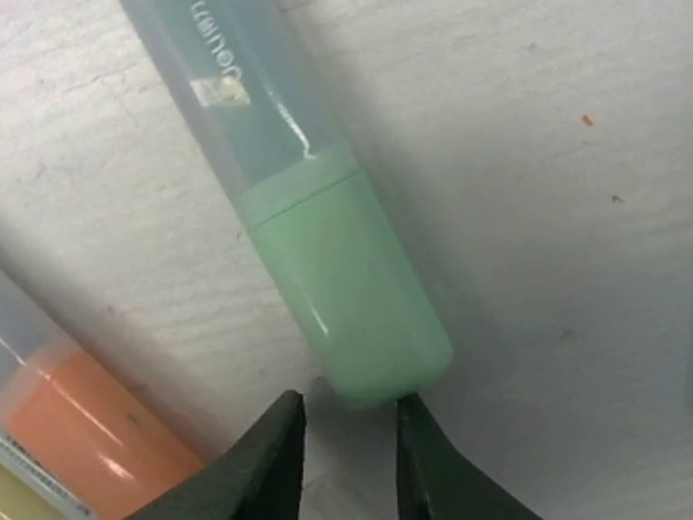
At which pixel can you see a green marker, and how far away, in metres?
(315, 223), 0.127 metres

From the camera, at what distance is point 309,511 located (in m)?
0.158

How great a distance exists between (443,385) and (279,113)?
62mm

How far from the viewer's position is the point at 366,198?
0.128 metres

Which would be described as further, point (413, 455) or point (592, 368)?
point (592, 368)

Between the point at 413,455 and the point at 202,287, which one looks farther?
the point at 202,287

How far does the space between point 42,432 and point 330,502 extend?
6.1cm

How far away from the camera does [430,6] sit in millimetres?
132

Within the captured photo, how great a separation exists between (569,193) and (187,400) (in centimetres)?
8.9

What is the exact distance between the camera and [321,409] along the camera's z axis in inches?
6.02

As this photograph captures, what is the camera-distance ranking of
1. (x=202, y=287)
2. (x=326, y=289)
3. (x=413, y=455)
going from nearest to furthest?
(x=413, y=455), (x=326, y=289), (x=202, y=287)

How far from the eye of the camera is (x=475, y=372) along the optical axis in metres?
0.145

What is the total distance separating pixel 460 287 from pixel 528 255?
0.014m

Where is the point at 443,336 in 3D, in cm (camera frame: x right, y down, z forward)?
(1.8, 1.4, 13.2)

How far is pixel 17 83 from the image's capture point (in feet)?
0.485

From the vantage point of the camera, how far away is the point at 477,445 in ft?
0.486

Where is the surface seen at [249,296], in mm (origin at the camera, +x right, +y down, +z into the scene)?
(-19, 8, 149)

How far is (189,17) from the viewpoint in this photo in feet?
0.412
